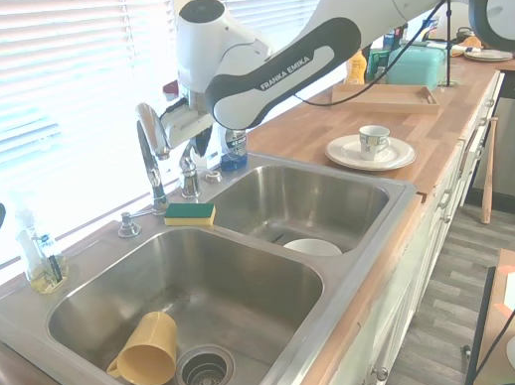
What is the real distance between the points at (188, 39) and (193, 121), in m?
0.178
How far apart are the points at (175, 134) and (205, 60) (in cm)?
16.3
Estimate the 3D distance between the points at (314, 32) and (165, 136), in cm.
35.4
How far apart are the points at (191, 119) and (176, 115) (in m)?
0.040
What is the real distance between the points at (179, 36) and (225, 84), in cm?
12.5
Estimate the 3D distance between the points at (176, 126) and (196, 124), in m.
0.056
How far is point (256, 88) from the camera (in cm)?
57.0
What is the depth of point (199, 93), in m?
0.694
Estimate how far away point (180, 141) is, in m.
0.775
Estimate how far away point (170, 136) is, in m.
0.740
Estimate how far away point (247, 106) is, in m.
0.590
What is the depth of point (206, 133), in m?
0.839
